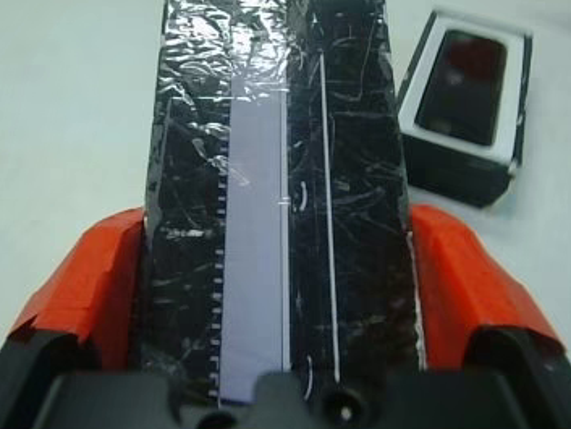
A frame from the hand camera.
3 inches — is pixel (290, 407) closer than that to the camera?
Yes

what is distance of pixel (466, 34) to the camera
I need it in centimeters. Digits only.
23.6

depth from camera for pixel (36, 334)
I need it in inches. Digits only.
3.0

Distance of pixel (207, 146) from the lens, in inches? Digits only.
4.8

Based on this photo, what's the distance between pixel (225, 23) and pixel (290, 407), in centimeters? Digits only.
11.8

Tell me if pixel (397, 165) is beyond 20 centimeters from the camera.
No

